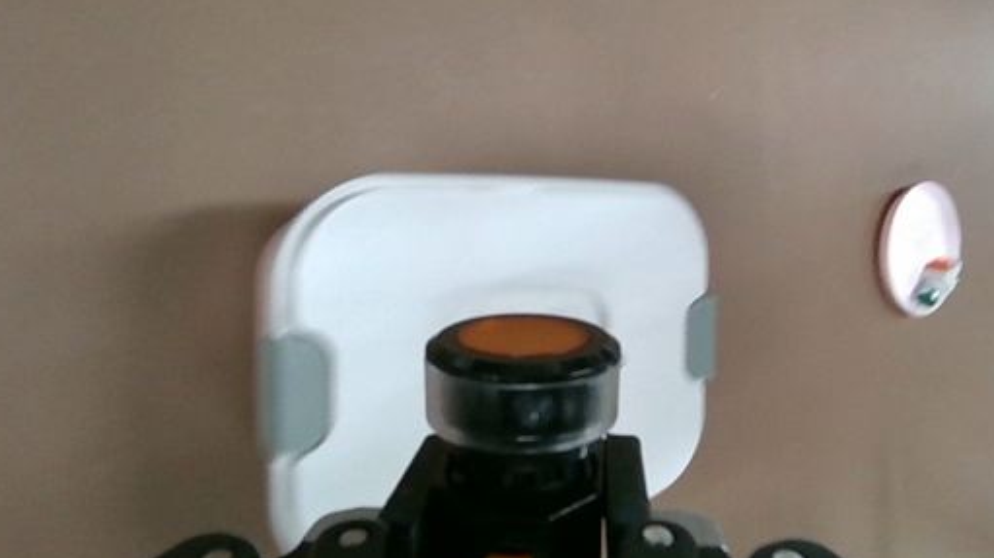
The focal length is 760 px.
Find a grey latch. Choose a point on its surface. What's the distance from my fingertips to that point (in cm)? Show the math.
Where the fingertips would meet: at (526, 503), depth ≈ 16.4 cm
Grey latch: at (292, 356), depth ≈ 40.0 cm
Forward = object depth − fingertip depth = 40.0 − 16.4 = 23.6 cm
Right of the fingertips ≈ -14.0 cm
Down from the fingertips ≈ 1.2 cm
Distance = √(forward² + right² + down²) = √(23.6² + (-14.0)² + 1.2²) = 27.5 cm
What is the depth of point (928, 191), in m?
1.043
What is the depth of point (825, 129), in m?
0.918
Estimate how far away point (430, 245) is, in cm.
45.1
